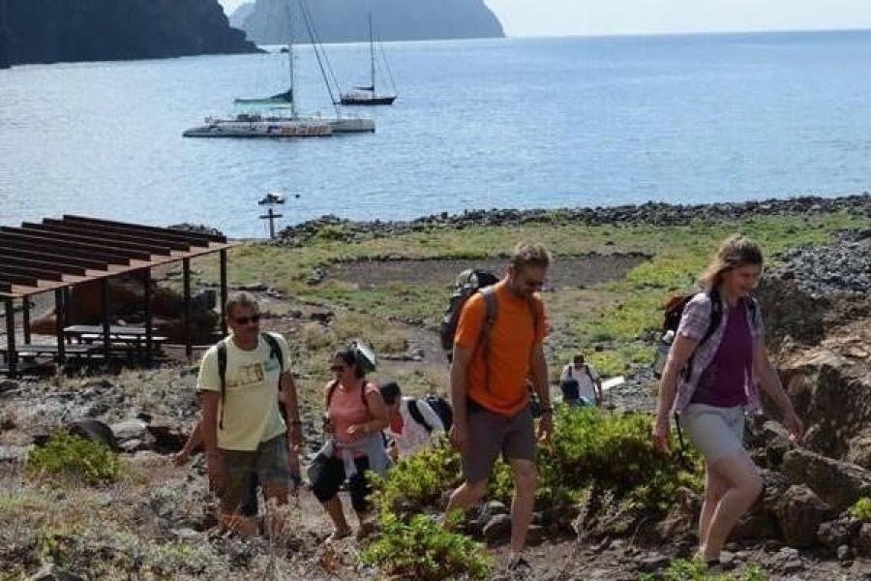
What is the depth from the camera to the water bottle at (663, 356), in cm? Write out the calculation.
Opposite edges: (669, 329), (654, 376)
True span across the line of sight ≈ 38.1 cm
Apparent span = √((669 − 654)² + (376 − 329)²) = 49 px
Focal length ≈ 1390 px
Distance from the camera = focal length × true span ÷ apparent span = 1390 × 38.1 ÷ 49 = 1080.8 cm
